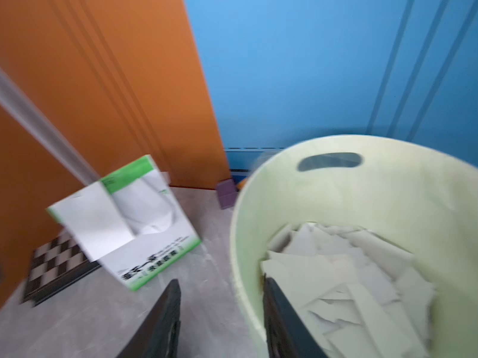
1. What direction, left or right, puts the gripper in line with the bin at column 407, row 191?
right
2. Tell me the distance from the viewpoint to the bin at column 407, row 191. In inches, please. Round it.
10 in
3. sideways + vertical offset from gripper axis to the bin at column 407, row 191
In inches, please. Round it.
right by 10 in, down by 2 in
